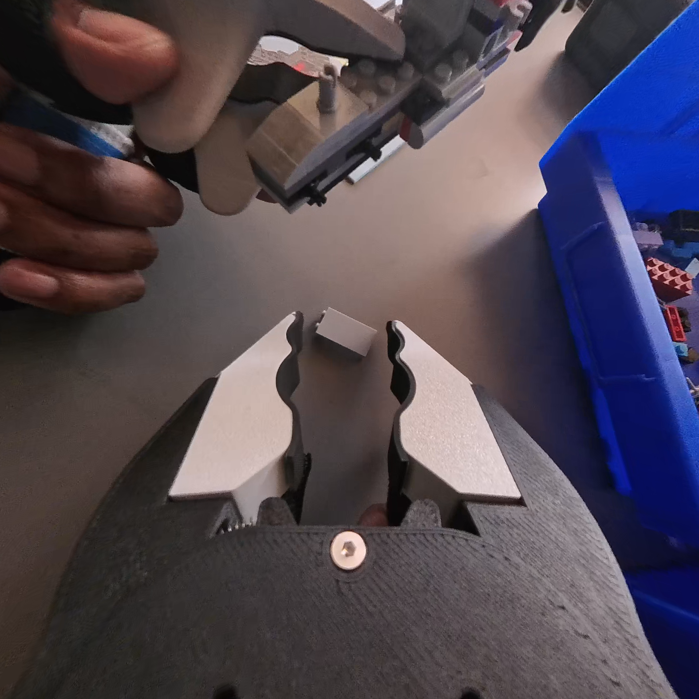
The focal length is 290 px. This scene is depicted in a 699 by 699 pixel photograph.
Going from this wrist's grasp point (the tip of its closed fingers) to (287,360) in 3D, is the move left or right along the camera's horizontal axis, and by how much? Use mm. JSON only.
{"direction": "left", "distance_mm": 20}

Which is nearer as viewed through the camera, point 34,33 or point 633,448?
point 34,33

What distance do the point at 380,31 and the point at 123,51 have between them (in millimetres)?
66

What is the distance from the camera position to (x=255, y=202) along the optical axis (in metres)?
0.175

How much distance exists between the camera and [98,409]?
0.135 metres

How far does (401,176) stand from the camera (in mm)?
196

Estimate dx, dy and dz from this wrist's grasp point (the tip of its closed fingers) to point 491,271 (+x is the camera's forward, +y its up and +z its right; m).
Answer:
(0.035, 0.035, 0.092)

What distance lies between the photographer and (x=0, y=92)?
8.5 centimetres

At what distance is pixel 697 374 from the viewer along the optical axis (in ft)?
0.610

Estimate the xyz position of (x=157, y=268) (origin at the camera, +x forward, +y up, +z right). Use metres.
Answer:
(0.156, 0.043, -0.102)

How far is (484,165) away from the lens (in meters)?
0.210

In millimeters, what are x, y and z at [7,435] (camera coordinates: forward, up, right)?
(127, -37, -148)

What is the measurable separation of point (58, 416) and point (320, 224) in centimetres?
16.2

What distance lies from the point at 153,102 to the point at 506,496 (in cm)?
13.7

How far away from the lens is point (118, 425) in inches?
5.29

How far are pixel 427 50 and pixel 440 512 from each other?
0.127 m

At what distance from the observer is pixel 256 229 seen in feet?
0.559

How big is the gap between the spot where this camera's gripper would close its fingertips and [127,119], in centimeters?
10.7

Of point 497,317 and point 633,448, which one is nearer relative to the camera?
point 633,448

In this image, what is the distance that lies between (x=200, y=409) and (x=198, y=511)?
1.19 inches

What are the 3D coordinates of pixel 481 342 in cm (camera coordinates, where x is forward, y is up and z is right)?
(17.4, 0.4, 7.8)

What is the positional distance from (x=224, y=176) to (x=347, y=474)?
141 millimetres

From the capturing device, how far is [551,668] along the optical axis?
40 mm

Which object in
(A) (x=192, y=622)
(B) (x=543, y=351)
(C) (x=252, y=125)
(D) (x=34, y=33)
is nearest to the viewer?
(A) (x=192, y=622)

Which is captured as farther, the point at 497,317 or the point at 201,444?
the point at 497,317

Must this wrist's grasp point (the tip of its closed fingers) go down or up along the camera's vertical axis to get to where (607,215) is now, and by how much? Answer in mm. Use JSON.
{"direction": "up", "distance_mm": 51}

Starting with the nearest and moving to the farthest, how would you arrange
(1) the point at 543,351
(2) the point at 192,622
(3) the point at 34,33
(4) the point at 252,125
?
(2) the point at 192,622 → (3) the point at 34,33 → (4) the point at 252,125 → (1) the point at 543,351
